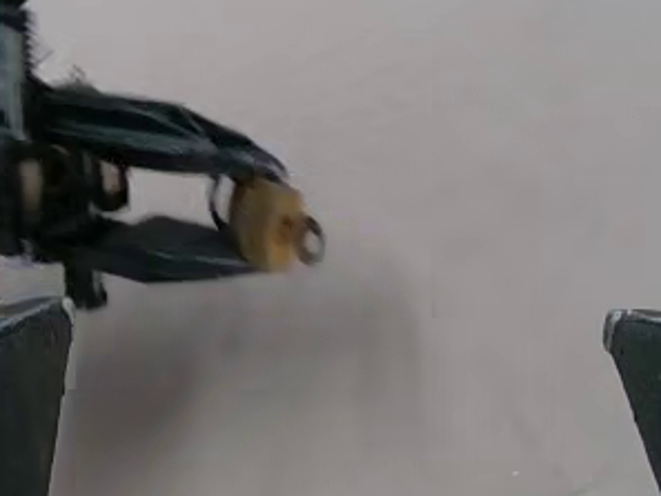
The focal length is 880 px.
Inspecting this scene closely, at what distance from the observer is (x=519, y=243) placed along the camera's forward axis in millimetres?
281

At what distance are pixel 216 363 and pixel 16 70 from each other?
11.5cm

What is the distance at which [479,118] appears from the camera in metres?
0.335

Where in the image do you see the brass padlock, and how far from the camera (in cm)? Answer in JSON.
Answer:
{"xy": [270, 223], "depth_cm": 25.5}

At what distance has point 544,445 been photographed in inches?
8.76

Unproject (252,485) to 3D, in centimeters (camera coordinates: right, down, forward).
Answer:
(-2.3, 7.0, 25.3)

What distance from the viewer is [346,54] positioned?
1.322 ft

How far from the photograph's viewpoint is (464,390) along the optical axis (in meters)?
0.246

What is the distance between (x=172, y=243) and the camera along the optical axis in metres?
0.255

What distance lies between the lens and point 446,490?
22.5 centimetres

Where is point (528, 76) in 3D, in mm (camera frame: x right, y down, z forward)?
(75, -65, 342)

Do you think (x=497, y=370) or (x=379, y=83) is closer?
(x=497, y=370)

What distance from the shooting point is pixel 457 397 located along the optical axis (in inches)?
9.65

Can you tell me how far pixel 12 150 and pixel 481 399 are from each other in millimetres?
143

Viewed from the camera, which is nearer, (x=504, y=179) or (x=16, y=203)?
(x=16, y=203)

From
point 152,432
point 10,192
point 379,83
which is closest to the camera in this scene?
point 10,192

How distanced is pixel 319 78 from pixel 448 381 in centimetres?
18.9

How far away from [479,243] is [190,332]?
10.5 cm
